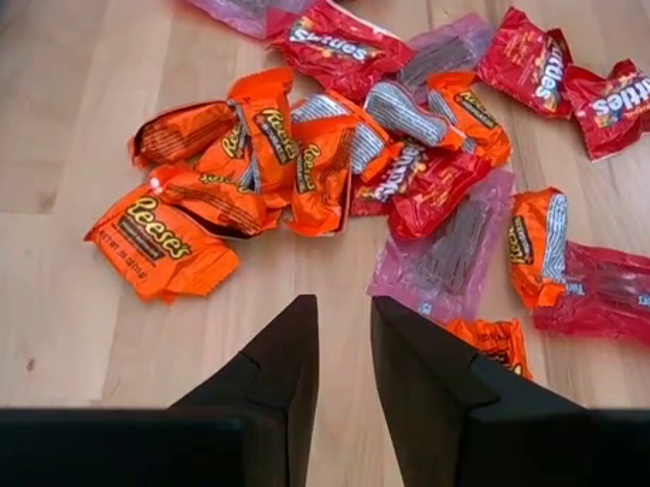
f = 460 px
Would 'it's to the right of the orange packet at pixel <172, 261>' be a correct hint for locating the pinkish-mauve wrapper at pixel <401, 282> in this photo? yes
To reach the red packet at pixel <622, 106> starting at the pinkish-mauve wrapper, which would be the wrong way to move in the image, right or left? left
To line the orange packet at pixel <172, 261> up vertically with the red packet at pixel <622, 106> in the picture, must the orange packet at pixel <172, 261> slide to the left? no
